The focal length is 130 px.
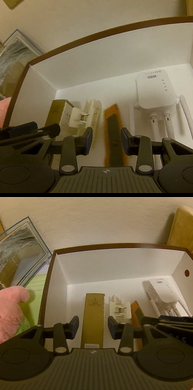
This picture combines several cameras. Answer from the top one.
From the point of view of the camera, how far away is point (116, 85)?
0.895 ft

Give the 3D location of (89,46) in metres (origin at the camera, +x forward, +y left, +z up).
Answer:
(0.217, 0.013, 0.087)

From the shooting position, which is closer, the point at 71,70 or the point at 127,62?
the point at 127,62

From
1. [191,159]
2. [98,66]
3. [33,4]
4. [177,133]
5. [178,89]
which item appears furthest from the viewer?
[33,4]

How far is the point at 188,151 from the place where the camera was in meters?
0.061

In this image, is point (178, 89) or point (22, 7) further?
point (22, 7)

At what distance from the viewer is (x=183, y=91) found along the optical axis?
206 millimetres

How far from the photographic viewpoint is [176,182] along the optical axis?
4.0cm

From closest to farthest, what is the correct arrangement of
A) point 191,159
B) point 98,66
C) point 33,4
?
point 191,159 < point 98,66 < point 33,4

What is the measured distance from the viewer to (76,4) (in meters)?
0.303

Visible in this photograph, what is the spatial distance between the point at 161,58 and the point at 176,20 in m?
0.086

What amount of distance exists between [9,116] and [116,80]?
0.743 feet

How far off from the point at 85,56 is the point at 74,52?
0.023m

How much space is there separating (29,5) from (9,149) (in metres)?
0.400

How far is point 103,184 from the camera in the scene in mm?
46

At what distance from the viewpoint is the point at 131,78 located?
0.265 meters

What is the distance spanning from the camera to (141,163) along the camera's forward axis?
6.0 centimetres

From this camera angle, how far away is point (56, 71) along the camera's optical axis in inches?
10.88

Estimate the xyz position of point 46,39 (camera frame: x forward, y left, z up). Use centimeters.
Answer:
(40.2, 17.6, 19.5)

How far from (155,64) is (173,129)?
133mm

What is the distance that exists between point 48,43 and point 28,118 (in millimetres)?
292

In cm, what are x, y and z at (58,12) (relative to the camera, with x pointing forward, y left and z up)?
(32.2, 11.7, 24.9)

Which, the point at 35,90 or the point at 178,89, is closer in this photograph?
the point at 178,89
